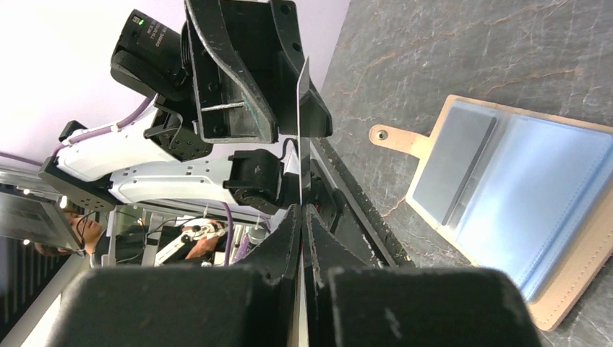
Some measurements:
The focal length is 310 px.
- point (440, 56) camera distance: 30 centimeters
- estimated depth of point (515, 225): 18 centimeters
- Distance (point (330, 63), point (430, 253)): 50 centimeters
